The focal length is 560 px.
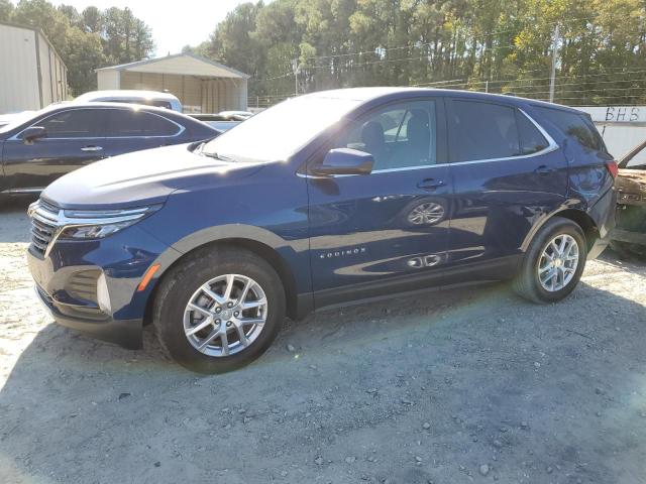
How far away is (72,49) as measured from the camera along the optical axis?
75.9 meters

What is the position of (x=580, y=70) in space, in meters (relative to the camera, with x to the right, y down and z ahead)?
(17.92, -11.96, 38.59)

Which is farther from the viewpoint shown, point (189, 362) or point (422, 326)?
point (422, 326)

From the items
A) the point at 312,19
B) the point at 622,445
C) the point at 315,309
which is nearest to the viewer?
the point at 622,445

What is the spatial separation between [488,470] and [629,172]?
4917 mm

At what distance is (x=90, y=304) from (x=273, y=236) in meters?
1.09

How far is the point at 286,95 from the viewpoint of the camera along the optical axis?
7506 cm

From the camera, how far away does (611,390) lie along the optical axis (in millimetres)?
3412

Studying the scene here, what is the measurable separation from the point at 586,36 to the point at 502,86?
6867 millimetres

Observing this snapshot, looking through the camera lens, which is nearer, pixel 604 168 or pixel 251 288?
pixel 251 288

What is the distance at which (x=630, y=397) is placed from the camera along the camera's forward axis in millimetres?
3342

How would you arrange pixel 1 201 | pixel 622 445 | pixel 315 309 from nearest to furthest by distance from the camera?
pixel 622 445
pixel 315 309
pixel 1 201

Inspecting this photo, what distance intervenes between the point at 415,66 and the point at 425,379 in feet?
194

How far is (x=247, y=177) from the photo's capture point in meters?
3.31

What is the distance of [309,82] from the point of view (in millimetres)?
77188

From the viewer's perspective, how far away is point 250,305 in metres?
3.37

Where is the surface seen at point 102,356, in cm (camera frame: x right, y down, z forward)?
(-142, 74, 358)

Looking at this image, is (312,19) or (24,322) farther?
(312,19)

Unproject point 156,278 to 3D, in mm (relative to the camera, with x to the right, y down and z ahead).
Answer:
(-924, 205, 3092)

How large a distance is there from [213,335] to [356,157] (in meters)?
1.37

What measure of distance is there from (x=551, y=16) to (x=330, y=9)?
3900cm

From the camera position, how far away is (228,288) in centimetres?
329

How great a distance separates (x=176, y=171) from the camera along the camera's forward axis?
10.9 feet
